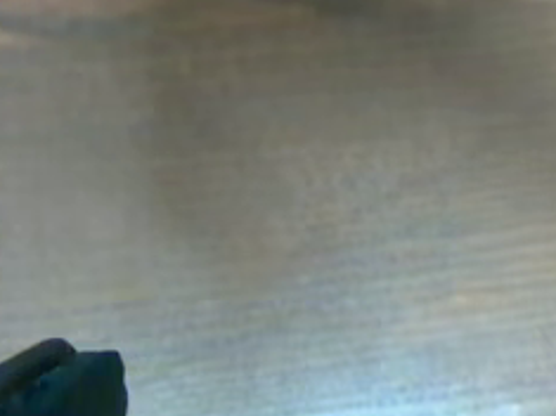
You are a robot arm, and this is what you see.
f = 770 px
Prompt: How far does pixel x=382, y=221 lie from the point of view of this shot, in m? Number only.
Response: 0.247

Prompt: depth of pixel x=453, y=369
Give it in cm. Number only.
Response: 24.5

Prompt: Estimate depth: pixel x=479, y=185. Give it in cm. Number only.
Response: 24.7

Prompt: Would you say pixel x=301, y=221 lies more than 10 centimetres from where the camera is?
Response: yes

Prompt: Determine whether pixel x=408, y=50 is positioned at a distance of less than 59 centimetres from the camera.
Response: yes

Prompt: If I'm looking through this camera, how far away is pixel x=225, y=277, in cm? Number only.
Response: 24.7

